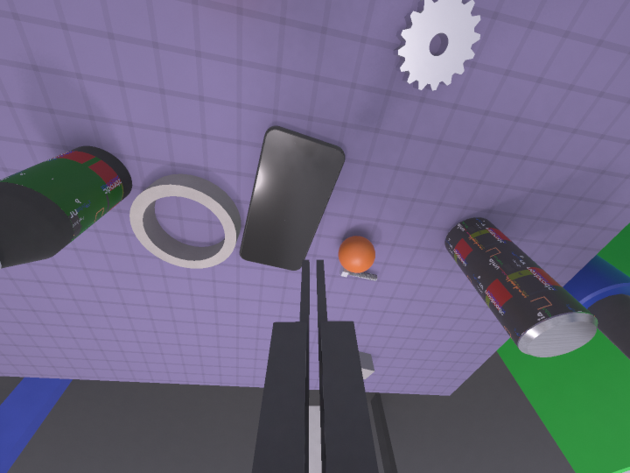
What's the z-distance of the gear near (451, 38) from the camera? 180 mm
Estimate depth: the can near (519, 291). 202 mm
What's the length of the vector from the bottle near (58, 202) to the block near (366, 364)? 422 mm
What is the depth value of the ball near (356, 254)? 262 mm
